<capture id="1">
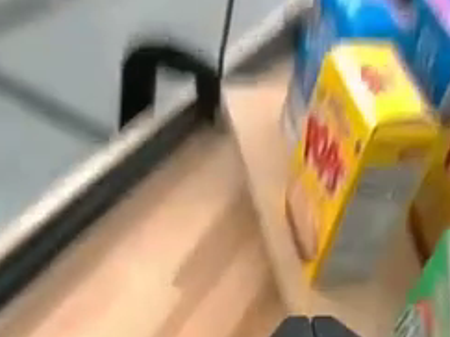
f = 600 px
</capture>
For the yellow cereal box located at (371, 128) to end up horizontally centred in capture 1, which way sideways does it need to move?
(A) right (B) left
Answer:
B
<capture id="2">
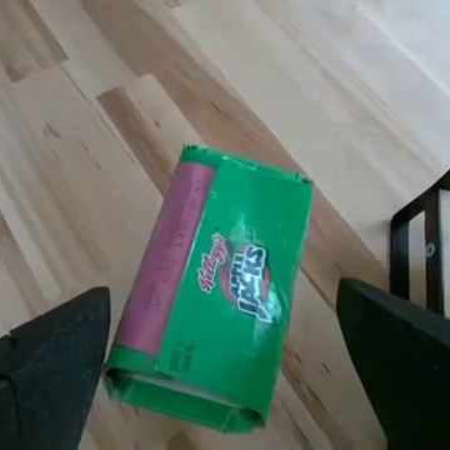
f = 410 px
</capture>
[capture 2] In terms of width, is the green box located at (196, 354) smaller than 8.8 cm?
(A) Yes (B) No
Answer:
A
